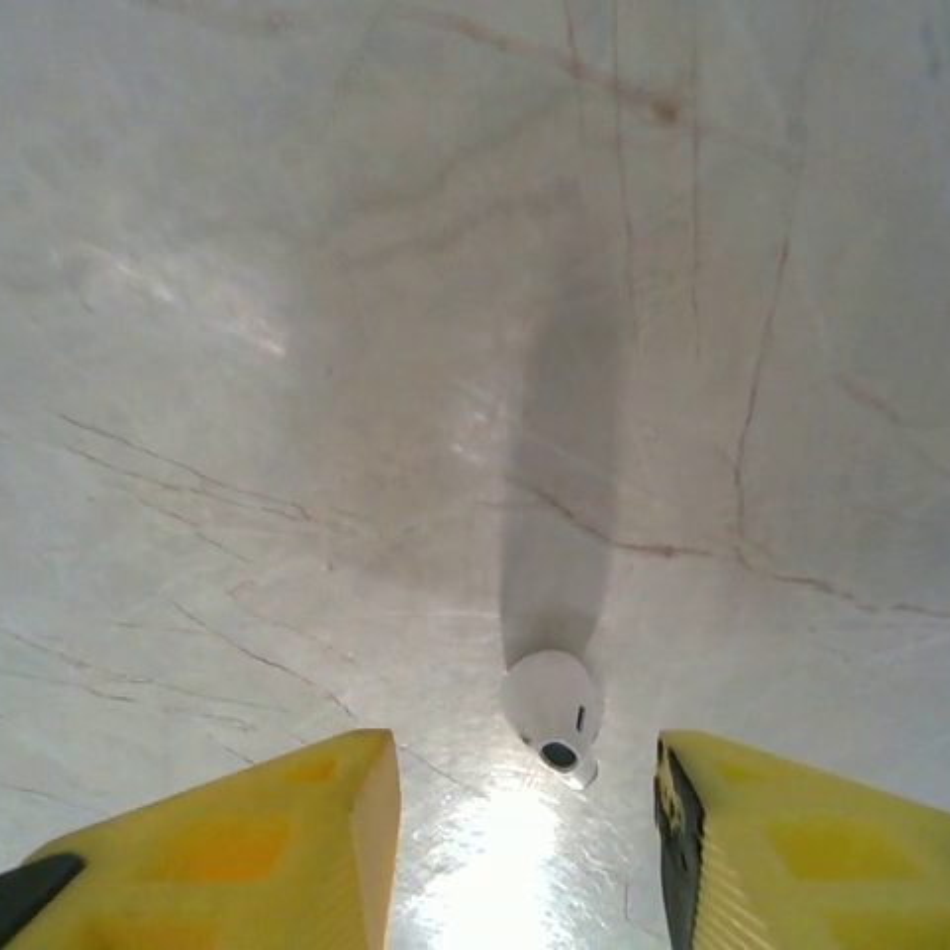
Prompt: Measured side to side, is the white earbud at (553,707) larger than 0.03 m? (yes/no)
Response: no

